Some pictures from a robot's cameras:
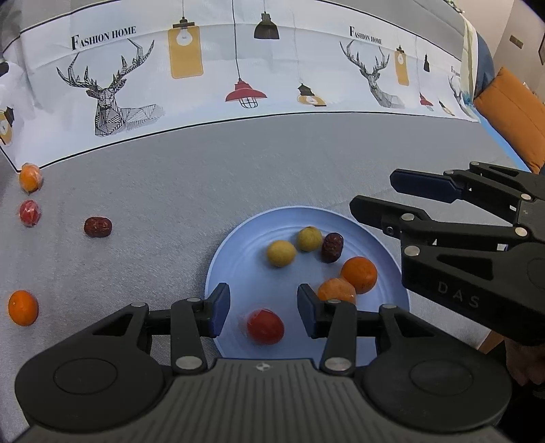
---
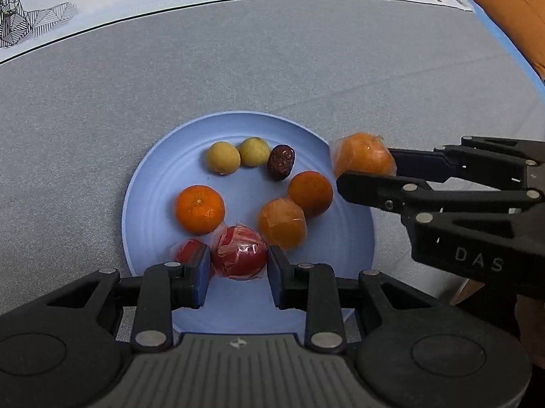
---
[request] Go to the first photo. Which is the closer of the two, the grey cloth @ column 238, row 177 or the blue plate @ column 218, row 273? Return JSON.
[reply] {"estimate": "blue plate"}
